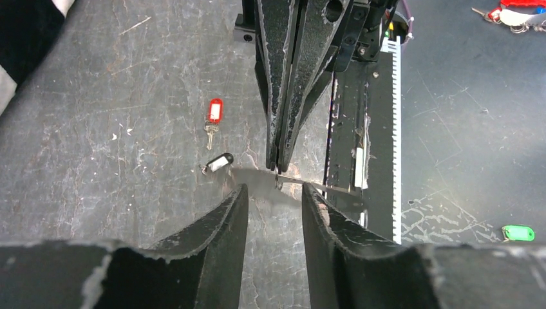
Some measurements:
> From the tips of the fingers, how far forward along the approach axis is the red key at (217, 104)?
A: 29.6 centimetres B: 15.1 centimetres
A: 29.6 centimetres
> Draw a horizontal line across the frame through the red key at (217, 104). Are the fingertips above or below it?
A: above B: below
B: below
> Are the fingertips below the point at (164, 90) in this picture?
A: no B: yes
B: yes
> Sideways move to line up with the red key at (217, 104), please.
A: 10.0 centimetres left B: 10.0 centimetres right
A: 10.0 centimetres left
